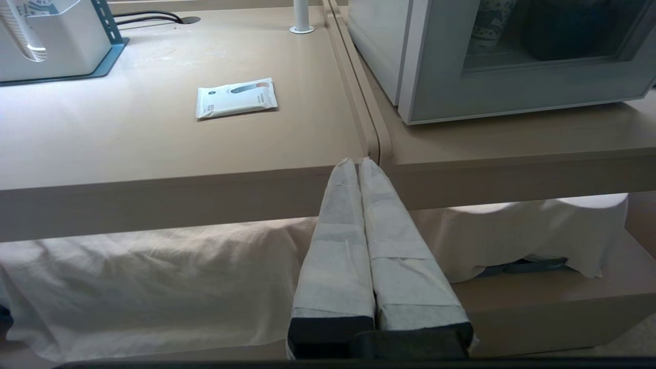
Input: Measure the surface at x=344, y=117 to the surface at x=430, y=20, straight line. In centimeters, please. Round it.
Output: My estimate is 18 cm.
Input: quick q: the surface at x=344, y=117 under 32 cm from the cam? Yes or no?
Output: no
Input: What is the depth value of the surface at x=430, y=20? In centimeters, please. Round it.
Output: 37 cm or so.
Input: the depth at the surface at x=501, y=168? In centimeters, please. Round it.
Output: Looks like 45 cm.
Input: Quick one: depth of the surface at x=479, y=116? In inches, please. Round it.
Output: Somewhere near 19 in.
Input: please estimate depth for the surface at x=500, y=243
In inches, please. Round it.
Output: Looks like 30 in.
